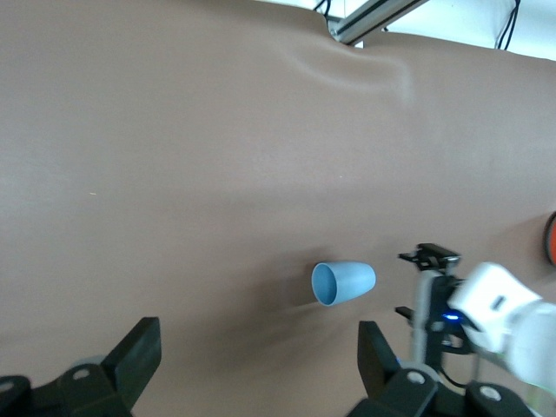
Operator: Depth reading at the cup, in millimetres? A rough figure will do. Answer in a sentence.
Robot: By my estimate, the cup is 574 millimeters from the camera.
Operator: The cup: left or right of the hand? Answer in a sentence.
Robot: Relative to the end effector, the cup falls on the right.
